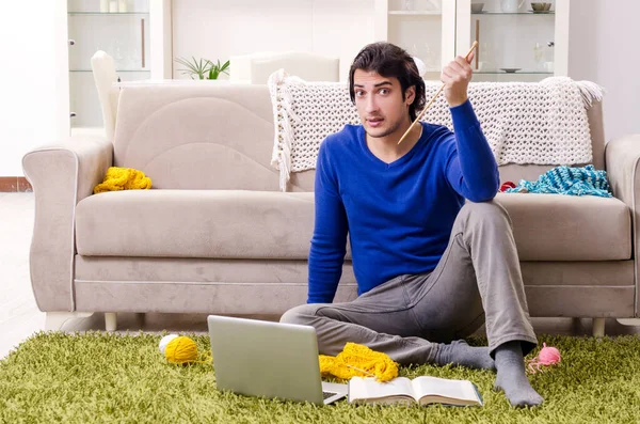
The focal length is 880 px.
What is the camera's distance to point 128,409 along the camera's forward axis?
6.19 ft

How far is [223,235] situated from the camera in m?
2.59

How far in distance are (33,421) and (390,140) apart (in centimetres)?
106

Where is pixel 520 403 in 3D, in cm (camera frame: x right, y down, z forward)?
(41, 40, 183)

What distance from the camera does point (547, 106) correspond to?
2963 mm

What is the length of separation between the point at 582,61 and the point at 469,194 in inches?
149

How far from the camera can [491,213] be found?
6.40 ft

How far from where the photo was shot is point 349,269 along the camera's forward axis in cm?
259

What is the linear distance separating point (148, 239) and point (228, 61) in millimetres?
3488

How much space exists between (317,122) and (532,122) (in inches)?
28.6

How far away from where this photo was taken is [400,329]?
2199mm

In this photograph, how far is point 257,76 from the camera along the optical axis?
4.38m

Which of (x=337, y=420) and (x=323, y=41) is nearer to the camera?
(x=337, y=420)

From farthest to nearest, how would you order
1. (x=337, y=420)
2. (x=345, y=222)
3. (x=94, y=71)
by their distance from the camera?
1. (x=94, y=71)
2. (x=345, y=222)
3. (x=337, y=420)

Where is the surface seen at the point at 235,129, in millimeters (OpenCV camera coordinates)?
(-293, -284, 3055)

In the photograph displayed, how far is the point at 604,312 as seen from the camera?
8.39 feet

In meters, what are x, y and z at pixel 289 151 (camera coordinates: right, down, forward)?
(-0.10, -0.21, 2.99)

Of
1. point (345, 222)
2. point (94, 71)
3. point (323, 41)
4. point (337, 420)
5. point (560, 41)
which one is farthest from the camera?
point (323, 41)

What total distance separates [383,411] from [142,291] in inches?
41.8

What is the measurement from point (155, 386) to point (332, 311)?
45cm

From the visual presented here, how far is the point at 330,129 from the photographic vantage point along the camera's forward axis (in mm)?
3006

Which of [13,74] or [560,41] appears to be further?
[13,74]

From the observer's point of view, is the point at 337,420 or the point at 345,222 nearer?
the point at 337,420
